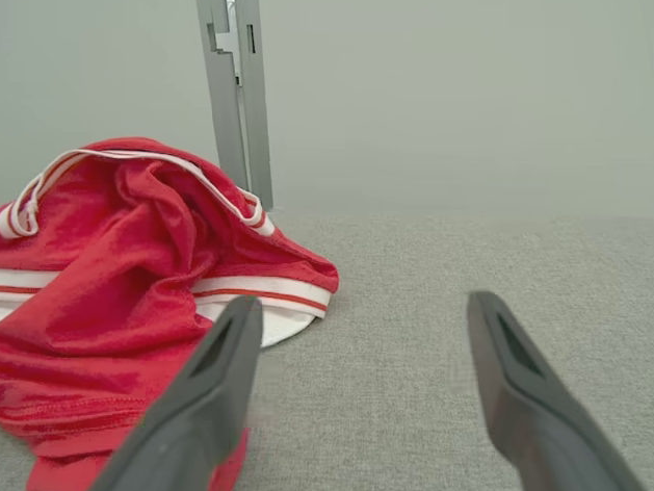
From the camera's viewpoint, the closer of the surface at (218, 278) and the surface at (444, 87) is the surface at (218, 278).
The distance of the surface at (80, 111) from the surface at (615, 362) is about 76 cm.
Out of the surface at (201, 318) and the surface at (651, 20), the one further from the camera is the surface at (651, 20).
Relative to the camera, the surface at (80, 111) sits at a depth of 77 cm.
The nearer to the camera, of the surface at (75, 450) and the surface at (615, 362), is the surface at (75, 450).
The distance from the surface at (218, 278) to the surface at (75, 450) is 13 cm.
